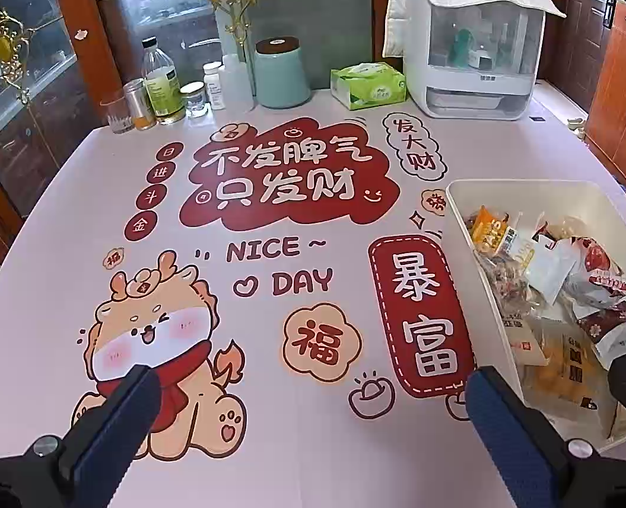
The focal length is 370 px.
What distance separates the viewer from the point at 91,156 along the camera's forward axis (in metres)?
0.672

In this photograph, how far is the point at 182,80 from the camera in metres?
0.704

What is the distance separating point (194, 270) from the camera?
17.20 inches

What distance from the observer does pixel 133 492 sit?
26.1cm

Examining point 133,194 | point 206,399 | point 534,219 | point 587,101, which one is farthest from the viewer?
point 587,101

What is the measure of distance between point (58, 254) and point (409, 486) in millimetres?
574

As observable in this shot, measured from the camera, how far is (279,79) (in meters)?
0.652

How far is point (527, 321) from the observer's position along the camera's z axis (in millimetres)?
314

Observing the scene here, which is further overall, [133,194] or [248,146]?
[248,146]

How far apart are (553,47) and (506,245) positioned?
3.292 metres

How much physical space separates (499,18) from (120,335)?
2.514 feet

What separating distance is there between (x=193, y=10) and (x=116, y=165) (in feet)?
1.205

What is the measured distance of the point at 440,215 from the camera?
472mm

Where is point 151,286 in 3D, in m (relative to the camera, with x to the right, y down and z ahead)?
(-0.203, 0.039, 0.427)

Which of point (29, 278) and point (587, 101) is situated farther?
point (587, 101)

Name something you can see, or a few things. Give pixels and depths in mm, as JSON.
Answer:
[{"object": "tissue box", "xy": [368, 87], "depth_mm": 645}, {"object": "mint canister", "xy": [282, 72], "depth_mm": 639}, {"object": "covered white appliance", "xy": [472, 42], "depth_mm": 528}]

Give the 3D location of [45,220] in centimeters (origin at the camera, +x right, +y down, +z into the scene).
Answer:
(-49.6, -6.6, 54.4)

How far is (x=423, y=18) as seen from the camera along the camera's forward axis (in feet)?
1.624
